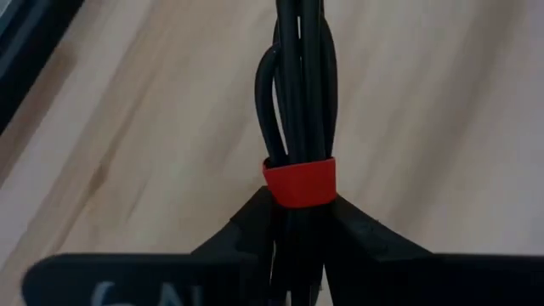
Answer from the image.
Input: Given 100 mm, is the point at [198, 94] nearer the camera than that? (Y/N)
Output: N
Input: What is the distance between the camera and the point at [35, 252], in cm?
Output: 15.8
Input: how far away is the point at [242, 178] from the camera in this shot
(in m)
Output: 0.170
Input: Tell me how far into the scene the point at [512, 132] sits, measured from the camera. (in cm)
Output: 18.7
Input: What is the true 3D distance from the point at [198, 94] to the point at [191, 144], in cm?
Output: 3.2
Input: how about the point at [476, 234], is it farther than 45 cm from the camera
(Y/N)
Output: N
